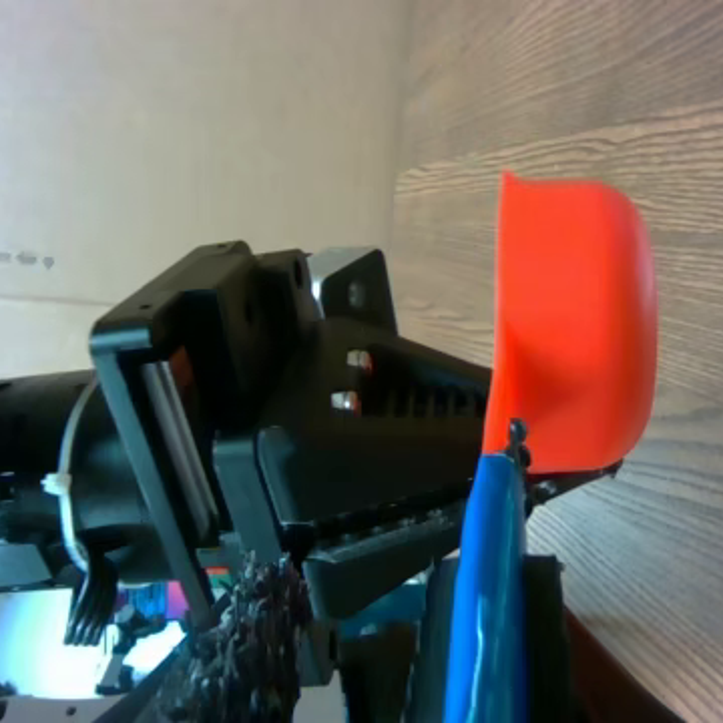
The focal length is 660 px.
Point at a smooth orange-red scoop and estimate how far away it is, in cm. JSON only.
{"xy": [577, 322], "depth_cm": 11.7}
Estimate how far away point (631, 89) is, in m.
0.430
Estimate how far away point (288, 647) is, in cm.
8.7
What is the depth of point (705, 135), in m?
0.366
